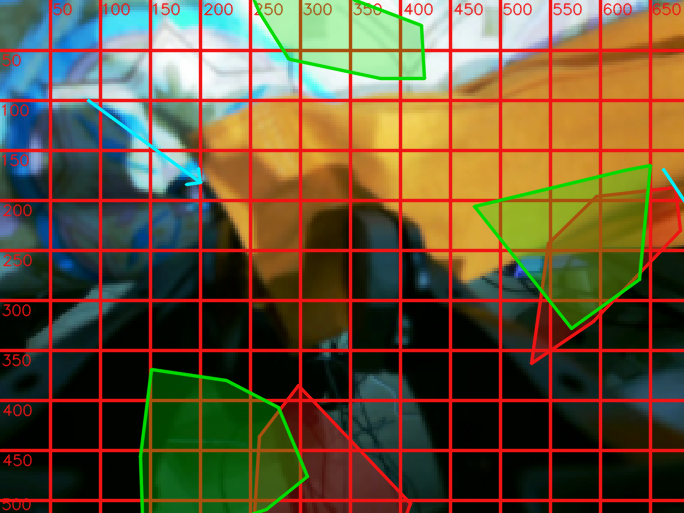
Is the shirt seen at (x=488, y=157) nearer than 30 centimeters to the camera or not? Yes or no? yes
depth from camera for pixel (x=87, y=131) around 9 centimeters
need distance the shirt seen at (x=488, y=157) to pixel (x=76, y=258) around 13 centimeters
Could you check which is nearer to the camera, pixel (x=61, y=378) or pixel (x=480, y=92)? pixel (x=61, y=378)
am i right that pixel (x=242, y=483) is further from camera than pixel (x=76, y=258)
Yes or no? yes
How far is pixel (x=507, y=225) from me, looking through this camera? around 14 centimeters
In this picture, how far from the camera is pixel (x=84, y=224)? around 10 centimeters
